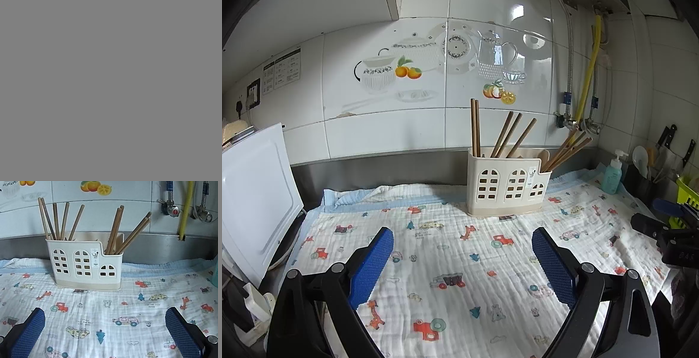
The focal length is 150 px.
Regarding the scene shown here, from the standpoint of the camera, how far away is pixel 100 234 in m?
0.389

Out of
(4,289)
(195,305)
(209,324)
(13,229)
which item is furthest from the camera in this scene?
(13,229)

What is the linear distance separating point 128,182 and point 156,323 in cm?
41.6

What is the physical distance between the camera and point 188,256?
1.714ft

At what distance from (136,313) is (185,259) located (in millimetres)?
335

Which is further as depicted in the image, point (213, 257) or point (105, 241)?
point (213, 257)

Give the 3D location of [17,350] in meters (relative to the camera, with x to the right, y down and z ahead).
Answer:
(-0.050, 0.046, 0.063)

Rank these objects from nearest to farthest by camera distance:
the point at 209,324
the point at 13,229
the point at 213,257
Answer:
the point at 209,324
the point at 13,229
the point at 213,257

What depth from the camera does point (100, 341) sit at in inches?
10.48

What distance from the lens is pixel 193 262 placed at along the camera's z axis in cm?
52.2

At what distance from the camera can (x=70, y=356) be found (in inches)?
9.27

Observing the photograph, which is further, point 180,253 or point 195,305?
point 180,253

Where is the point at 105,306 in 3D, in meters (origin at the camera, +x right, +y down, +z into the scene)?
(-0.009, 0.089, 0.355)

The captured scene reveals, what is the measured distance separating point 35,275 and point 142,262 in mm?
382

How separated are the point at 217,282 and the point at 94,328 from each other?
40.9 cm

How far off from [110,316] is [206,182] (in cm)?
51.8

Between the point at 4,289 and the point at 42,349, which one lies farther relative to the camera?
the point at 4,289

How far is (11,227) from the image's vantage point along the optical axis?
1.581ft

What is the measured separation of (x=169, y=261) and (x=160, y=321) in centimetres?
29.0

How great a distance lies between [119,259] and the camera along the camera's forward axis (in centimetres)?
36.2

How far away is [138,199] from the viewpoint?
0.450 meters

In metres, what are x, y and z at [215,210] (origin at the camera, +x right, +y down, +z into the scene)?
(0.423, -0.231, 0.447)

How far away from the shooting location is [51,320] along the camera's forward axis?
0.309 meters
